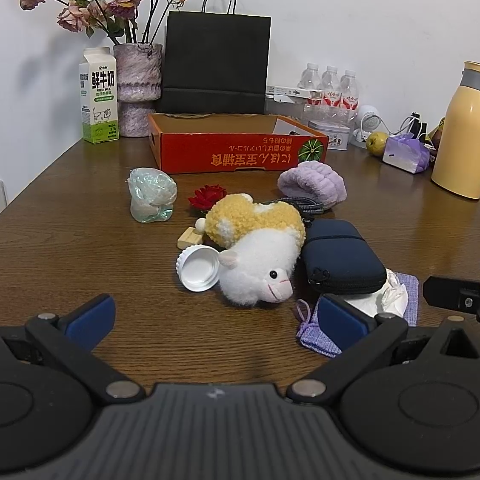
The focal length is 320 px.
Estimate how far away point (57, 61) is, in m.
0.743
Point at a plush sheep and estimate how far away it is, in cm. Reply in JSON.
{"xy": [261, 239], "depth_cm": 26.6}
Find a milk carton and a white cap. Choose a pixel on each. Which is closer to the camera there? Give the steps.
Milk carton: at (98, 64), depth ≈ 62.8 cm
White cap: at (198, 266), depth ≈ 26.9 cm
Comparison: 26.9 < 62.8
Answer: white cap
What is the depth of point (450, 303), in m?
0.141
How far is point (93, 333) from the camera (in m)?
0.114
